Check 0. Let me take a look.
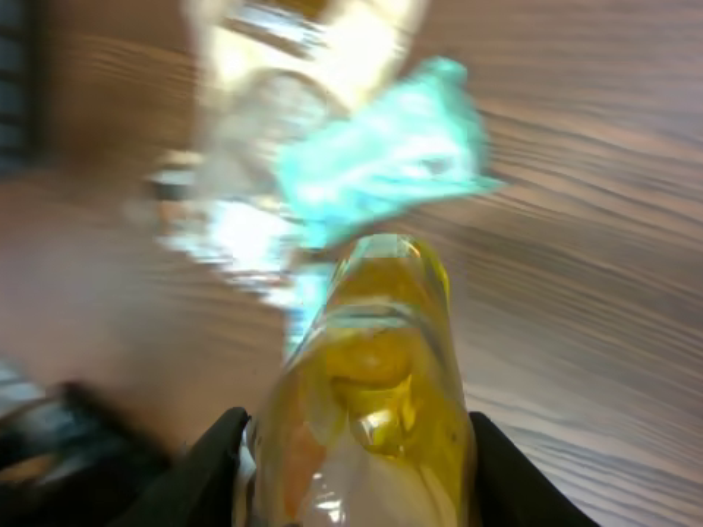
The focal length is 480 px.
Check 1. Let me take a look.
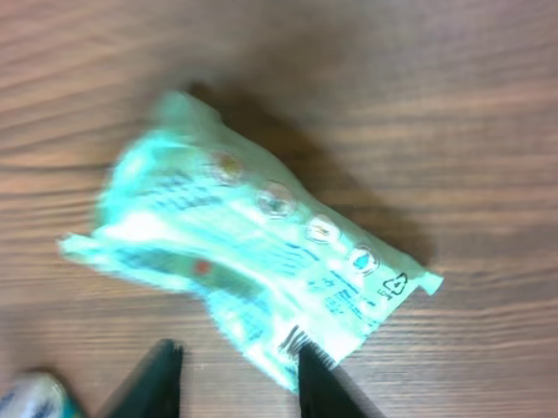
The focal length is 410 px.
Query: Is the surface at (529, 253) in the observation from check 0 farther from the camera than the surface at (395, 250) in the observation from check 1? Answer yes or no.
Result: Yes
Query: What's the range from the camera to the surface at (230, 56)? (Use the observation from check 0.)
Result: 301 millimeters
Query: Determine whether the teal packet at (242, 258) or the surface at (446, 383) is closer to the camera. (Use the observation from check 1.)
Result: The teal packet at (242, 258)
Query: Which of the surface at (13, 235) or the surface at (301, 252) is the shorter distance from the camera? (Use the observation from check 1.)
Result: The surface at (301, 252)
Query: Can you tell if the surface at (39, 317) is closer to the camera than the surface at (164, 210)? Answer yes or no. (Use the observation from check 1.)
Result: No
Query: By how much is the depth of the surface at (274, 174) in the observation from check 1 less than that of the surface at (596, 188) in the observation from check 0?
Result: 110 millimeters
